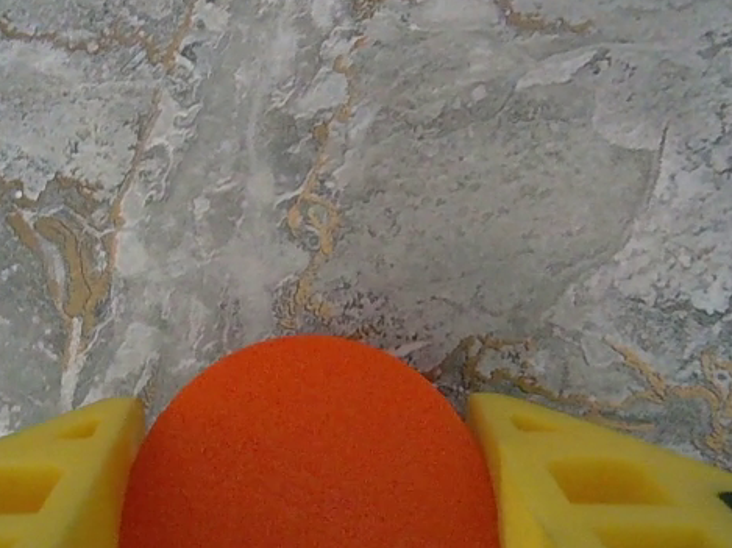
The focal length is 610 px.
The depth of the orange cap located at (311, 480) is 3 inches.
